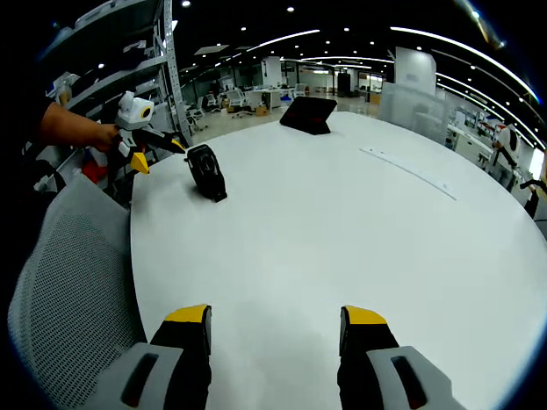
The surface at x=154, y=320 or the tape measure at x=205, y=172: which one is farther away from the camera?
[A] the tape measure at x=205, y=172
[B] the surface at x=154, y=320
A
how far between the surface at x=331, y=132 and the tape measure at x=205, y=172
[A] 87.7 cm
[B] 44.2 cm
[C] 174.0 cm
B
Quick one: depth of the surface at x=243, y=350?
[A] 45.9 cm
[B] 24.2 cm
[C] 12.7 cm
C
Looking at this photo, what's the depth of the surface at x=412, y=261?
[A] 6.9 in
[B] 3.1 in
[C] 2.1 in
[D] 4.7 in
A
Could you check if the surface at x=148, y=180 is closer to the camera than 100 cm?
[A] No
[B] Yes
B
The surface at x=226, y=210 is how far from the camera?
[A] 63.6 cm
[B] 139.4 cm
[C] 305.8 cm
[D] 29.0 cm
D
